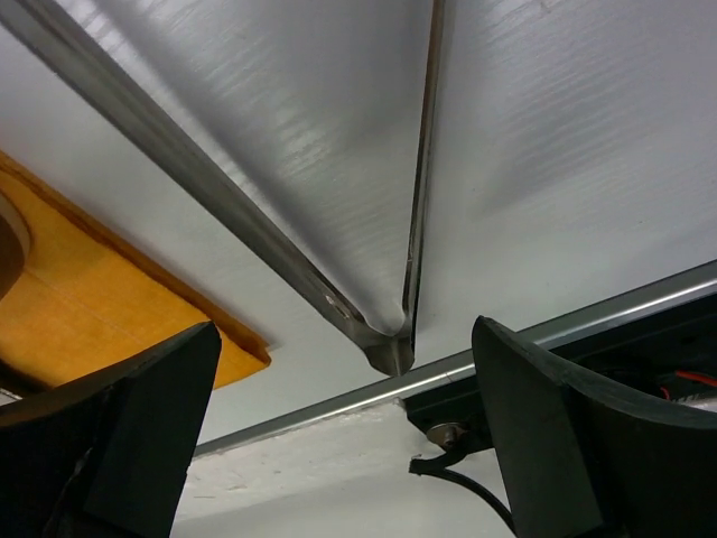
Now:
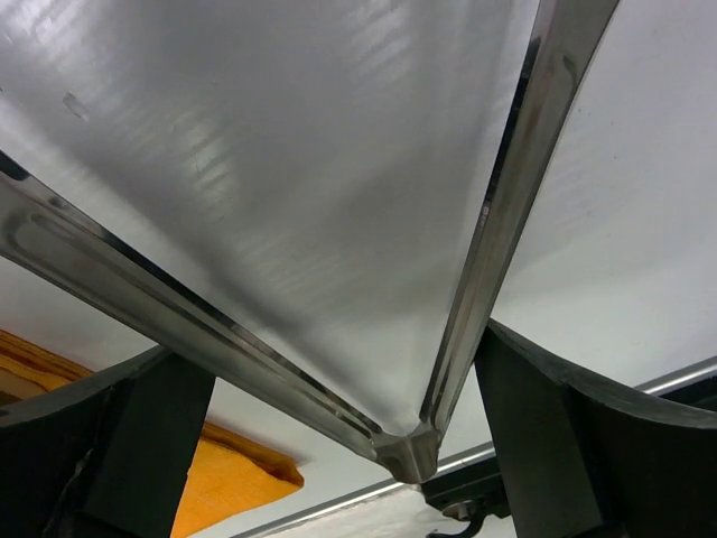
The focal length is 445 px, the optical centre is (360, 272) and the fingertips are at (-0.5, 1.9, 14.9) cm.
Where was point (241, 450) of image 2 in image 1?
[209, 315]
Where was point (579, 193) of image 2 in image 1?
out of view
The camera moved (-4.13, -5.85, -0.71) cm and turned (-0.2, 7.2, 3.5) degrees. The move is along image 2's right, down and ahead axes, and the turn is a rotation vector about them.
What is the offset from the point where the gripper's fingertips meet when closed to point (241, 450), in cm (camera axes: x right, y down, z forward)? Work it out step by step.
Match in image 1: (209, 315)
Lens distortion: small
Without the rotation = (209, 315) rotated by (0.2, -7.2, -3.5) degrees = (147, 327)
Shift in y = 327 - 450 = -123 px
Pixels from centre = 327 - 272 = 55 px
Depth = (focal length * move down - pixels from centre * move ahead) / shift = (445 * (-5.85) - 55 * (-0.71)) / (-123) = (-2603.25 - (-39.05)) / (-123) = -2564.2 / (-123) = 20.8 cm
Right of the camera = (x - centre x) * depth / focal length = (241 - 360) * 20.8 / 445 = -5.6 cm
Down from the camera = (y - centre y) * depth / focal length = (450 - 272) * 20.8 / 445 = 8.3 cm
From the fingertips = (right, down, depth) - fingertips = (-5.6, 8.3, 20.8) - (-0.5, 1.9, 14.9) = (-5.1, 6.4, 5.9) cm
Would the fingertips close on that exact spot? no
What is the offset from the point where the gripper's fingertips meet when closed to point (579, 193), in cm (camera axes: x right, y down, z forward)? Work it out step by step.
Match in image 1: out of view, so can't triangulate
Depth by eye ≈ 13.3 cm
Right of the camera = (x - centre x) * depth / focal length = (579 - 360) * 13.3 / 445 = 6.5 cm
Down from the camera = (y - centre y) * depth / focal length = (193 - 272) * 13.3 / 445 = -2.4 cm
From the fingertips = (right, down, depth) - fingertips = (6.5, -2.4, 13.3) - (-0.5, 1.9, 14.9) = (7.0, -4.3, -1.6) cm
Would the fingertips close on that exact spot? no
